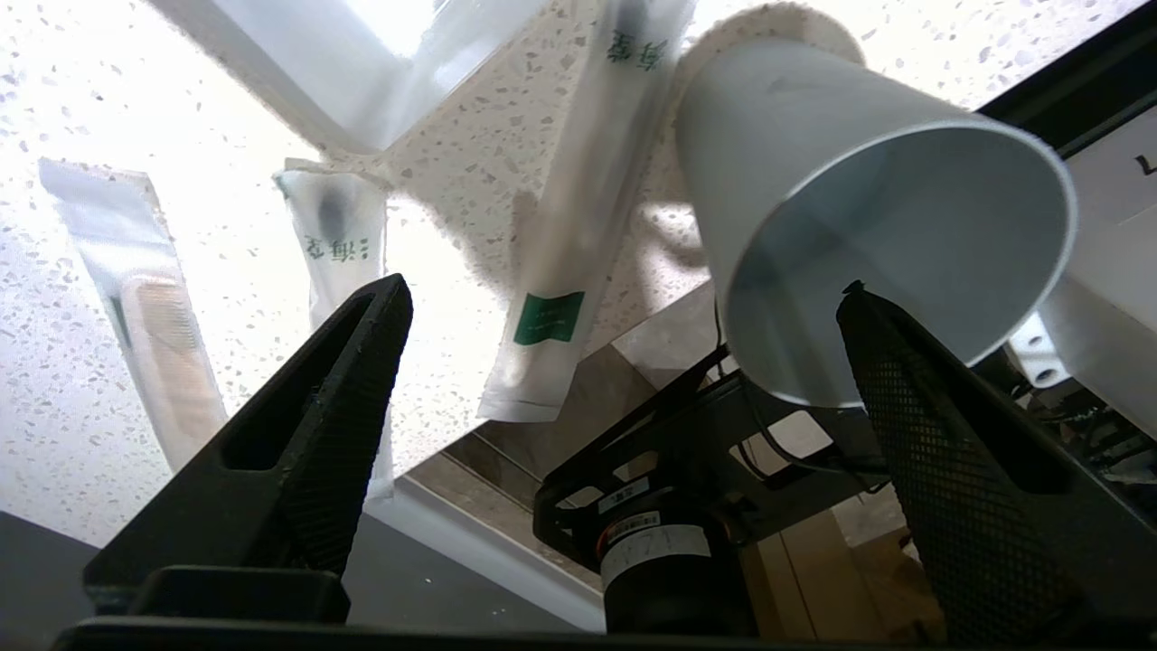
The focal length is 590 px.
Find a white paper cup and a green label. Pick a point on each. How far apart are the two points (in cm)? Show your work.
White paper cup: pixel (861, 183), depth ≈ 19.7 cm
Green label: pixel (548, 319), depth ≈ 26.1 cm
Offset across the image ≈ 11.7 cm
Depth offset = 26.1 − 19.7 = 6.4 cm
Straight-line distance = √(offset across the image² + depth offset²) = √(11.7² + 6.4²) = 13.3 cm
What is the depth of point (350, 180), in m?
0.222
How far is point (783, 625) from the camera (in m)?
1.056
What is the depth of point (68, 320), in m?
0.263
